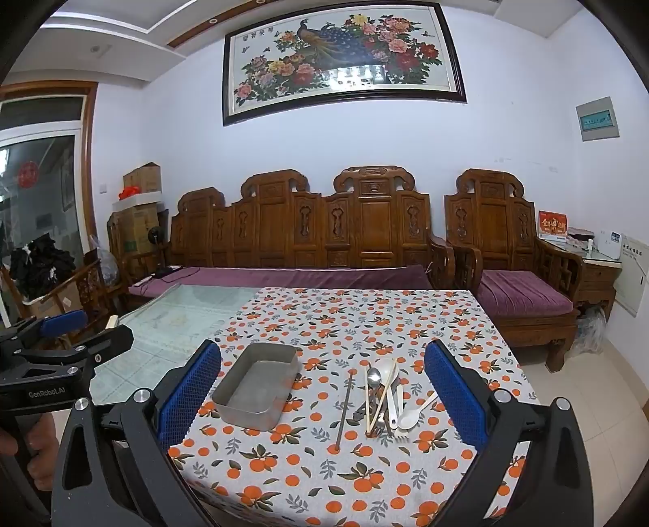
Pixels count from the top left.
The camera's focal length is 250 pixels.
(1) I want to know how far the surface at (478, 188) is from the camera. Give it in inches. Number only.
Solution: 51.9
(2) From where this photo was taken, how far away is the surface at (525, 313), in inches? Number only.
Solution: 32.4
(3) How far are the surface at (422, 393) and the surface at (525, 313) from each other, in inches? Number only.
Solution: 31.6
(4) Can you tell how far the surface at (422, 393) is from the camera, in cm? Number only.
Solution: 42.8
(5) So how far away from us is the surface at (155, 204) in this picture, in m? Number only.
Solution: 1.855
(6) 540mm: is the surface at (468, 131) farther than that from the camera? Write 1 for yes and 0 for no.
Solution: 1
